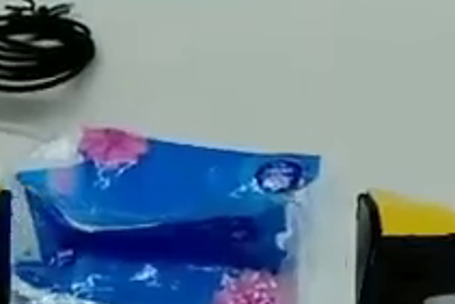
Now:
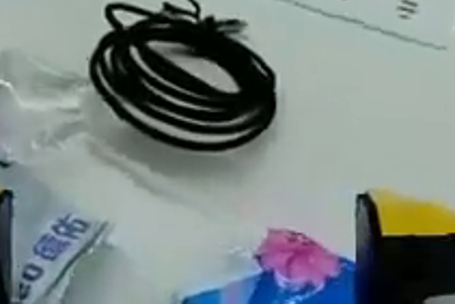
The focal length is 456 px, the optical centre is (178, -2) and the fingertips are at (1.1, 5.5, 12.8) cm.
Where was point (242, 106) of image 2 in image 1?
[67, 57]
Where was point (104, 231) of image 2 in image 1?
out of view
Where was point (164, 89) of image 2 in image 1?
[5, 58]
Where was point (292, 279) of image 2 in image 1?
[108, 161]
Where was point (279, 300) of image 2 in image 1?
[100, 178]
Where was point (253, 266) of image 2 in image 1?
[78, 157]
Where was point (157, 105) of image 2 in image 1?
[1, 70]
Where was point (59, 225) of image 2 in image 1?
out of view
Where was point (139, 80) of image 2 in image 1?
out of view
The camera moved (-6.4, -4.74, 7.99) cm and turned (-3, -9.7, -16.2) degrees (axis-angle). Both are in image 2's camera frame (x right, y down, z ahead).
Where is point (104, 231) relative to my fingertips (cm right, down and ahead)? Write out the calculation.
Same point in image 1: out of view, so can't triangulate
Estimated depth: about 17.8 cm
Right of the camera: about -3.2 cm
Down from the camera: about 10.2 cm
From the fingertips = (right, down, depth) - fingertips = (-3.2, 10.2, 17.8) - (1.1, 5.5, 12.8) = (-4.3, 4.7, 5.0) cm
Would the fingertips close on that exact spot? no
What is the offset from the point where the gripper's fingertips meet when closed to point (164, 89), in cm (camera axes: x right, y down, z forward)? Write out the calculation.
Same point in image 1: (5, 58)
Lens distortion: large, but it has little effect on this depth
Corrected for the turn = (5, 58) rotated by (3, 9.7, 16.2) degrees = (82, -6)
Disparity in y = -6 - 89 = -95 px
Pixels from centre = -6 - (-2) = -4 px
Depth = (focal length * move down - pixels from centre * move ahead) / disparity = (456 * (-4.74) - (-4) * 7.99) / (-95) = (-2161.44 - (-31.96)) / (-95) = -2129.48 / (-95) = 22.4 cm
Right of the camera = (x - centre x) * depth / focal length = (164 - 178) * 22.4 / 456 = -0.7 cm
Down from the camera = (y - centre y) * depth / focal length = (89 - (-2)) * 22.4 / 456 = 4.5 cm
From the fingertips = (right, down, depth) - fingertips = (-0.7, 4.5, 22.4) - (1.1, 5.5, 12.8) = (-1.8, -1.0, 9.6) cm
Would the fingertips close on that exact spot? no
